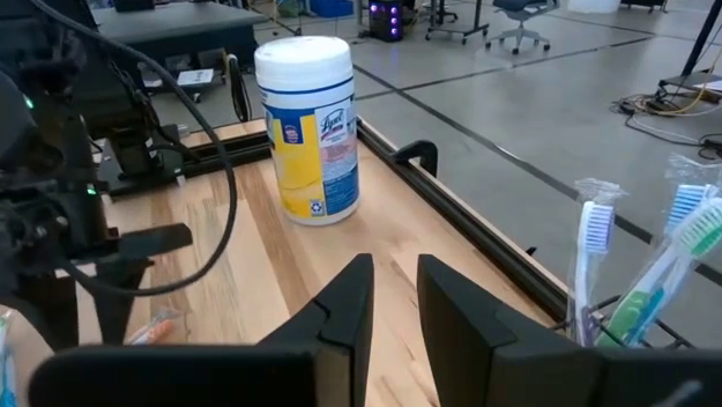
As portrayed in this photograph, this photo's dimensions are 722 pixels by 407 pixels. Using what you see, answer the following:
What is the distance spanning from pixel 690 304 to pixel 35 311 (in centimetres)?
183.5

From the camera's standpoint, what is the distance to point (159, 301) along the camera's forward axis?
1.298ft

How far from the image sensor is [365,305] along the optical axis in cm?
7.8

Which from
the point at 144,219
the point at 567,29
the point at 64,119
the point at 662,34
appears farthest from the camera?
the point at 567,29

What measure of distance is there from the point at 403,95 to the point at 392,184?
2784 millimetres

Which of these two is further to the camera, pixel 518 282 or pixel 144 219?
pixel 144 219

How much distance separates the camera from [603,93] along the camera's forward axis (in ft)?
9.983

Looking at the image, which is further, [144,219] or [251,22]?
[251,22]

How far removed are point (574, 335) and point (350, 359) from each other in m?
0.233

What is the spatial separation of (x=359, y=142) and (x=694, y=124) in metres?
2.935

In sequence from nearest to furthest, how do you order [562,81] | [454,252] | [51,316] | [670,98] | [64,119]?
1. [64,119]
2. [51,316]
3. [454,252]
4. [670,98]
5. [562,81]

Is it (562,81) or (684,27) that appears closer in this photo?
(562,81)

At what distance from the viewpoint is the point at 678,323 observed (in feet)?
4.286

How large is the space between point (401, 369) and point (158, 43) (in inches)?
40.24

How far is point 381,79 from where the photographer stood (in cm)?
352.9

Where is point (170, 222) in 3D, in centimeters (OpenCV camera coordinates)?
(-25.9, 2.6, 50.6)

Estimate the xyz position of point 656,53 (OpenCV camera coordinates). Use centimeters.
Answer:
(292.3, -148.0, 369.6)

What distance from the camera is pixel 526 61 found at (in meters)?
3.762

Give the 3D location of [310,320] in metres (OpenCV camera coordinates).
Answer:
(-0.009, 0.021, 0.066)

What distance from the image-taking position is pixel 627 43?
402.5 centimetres

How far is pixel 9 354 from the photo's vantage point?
0.348m

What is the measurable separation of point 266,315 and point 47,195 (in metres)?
0.207

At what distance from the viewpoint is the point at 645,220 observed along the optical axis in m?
1.769
